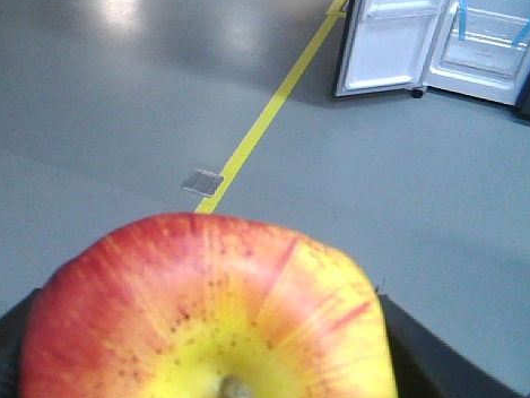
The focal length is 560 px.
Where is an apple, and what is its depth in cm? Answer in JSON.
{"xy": [208, 348], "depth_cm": 9.3}
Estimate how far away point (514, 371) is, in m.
1.404
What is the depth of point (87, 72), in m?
2.421
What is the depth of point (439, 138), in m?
2.100
